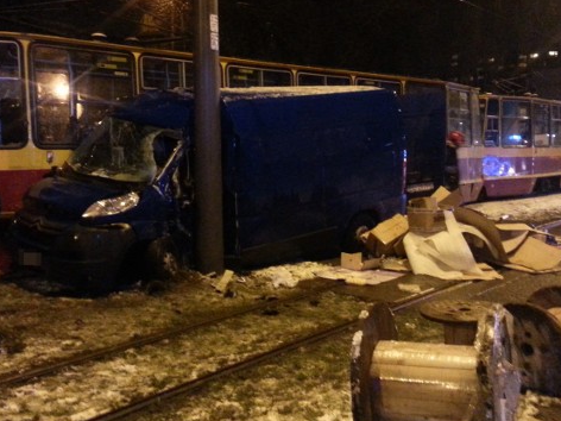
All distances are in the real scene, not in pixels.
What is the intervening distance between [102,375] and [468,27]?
24.7 m

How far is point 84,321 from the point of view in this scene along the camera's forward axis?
19.8ft

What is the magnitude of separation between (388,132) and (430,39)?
18.1 metres

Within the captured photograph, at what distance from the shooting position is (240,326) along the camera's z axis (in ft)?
19.6

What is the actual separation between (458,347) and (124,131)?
5521 mm

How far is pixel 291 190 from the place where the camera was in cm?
820

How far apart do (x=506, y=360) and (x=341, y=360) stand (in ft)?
6.46

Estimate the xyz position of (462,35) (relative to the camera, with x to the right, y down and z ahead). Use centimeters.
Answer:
(783, -753, 2620)

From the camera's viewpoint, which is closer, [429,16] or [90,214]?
[90,214]

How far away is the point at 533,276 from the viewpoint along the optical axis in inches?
319

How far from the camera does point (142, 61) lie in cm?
972

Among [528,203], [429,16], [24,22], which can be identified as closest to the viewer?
[24,22]

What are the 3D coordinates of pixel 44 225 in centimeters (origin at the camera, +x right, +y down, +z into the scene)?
(-265, 17, 692)

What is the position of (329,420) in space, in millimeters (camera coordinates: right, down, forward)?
(321, 1362, 4068)

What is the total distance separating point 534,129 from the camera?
19177 mm

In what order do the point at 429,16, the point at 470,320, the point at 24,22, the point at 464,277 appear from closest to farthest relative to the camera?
the point at 470,320
the point at 464,277
the point at 24,22
the point at 429,16

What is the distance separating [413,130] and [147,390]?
11.4 meters

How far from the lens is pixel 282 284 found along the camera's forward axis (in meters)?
7.59

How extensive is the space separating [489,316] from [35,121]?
24.0 ft

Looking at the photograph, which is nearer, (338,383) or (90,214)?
(338,383)

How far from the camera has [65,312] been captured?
248 inches

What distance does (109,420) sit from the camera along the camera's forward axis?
405 centimetres

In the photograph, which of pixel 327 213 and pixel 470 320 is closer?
pixel 470 320
